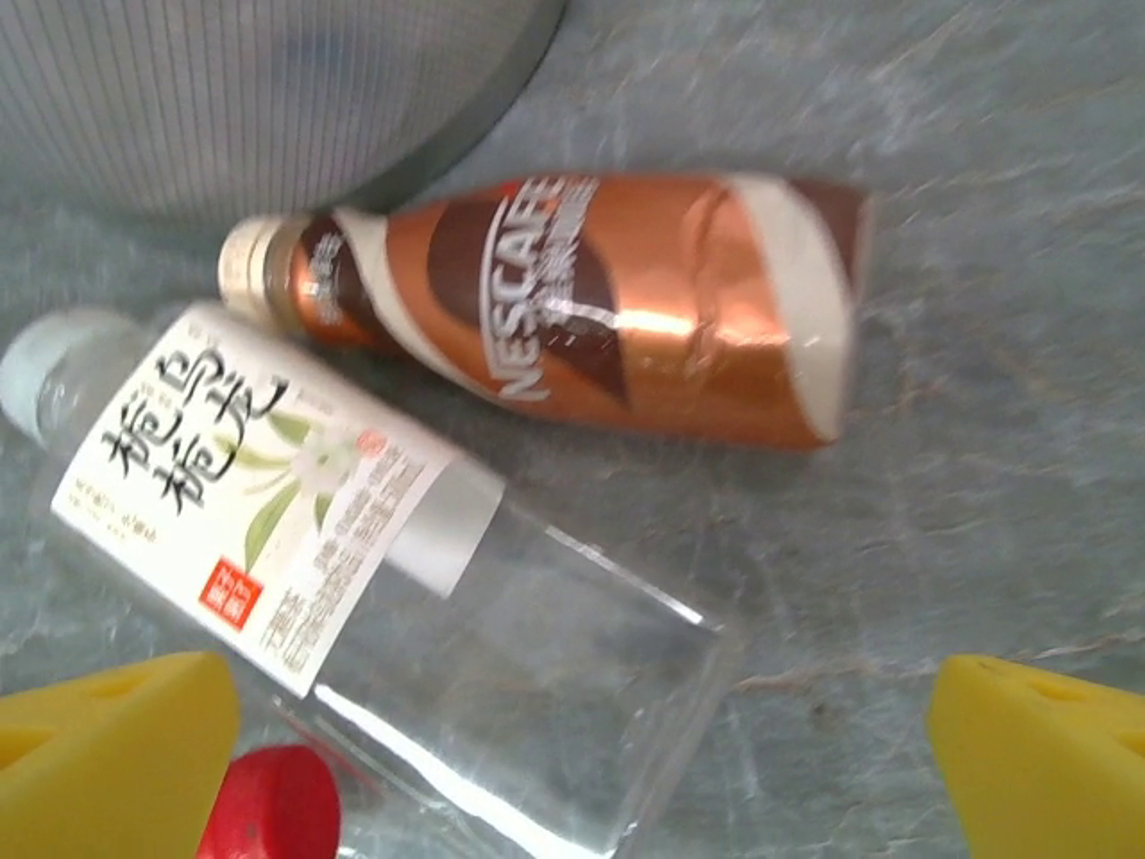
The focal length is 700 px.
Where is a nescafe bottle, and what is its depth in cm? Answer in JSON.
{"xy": [593, 305], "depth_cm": 13.8}
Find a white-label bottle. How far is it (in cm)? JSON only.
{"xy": [358, 537], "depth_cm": 14.4}
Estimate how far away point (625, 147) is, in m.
0.209
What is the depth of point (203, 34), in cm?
14.1
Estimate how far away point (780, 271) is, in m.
0.127
